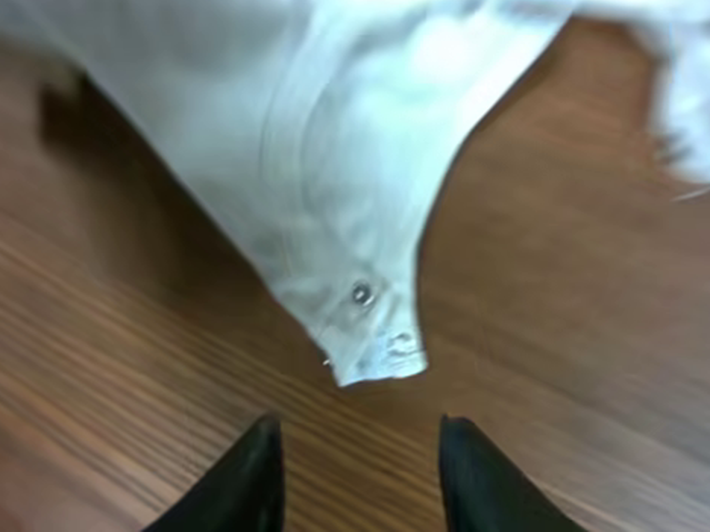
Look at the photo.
How far away from the viewer does the white garment @ (305, 93) sit in centimetres? Tell me briefly.
Roughly 18.5 centimetres.
sideways + vertical offset from gripper axis to the white garment @ (305, 93)
(Unit: centimetres) Tell me briefly.
Jog 2.6 centimetres left and 5.1 centimetres up.
